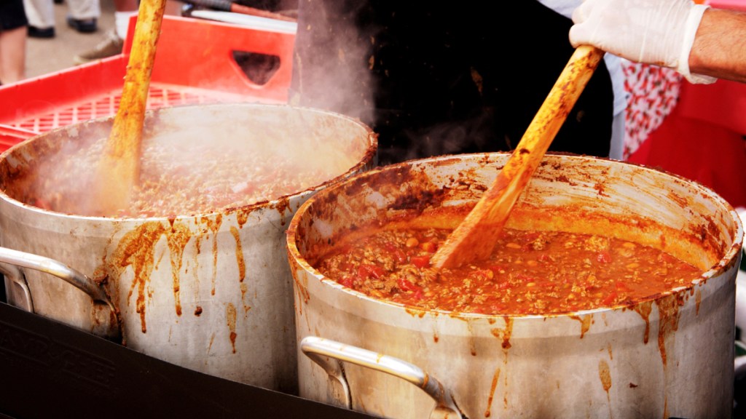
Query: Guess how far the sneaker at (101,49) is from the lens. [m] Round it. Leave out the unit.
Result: 4.2
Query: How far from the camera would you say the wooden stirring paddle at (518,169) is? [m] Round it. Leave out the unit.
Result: 1.3
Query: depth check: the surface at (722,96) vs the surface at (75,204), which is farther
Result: surface at (722,96)
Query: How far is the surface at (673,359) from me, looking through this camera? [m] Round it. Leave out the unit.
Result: 1.1
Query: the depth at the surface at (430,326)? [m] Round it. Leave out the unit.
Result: 1.0
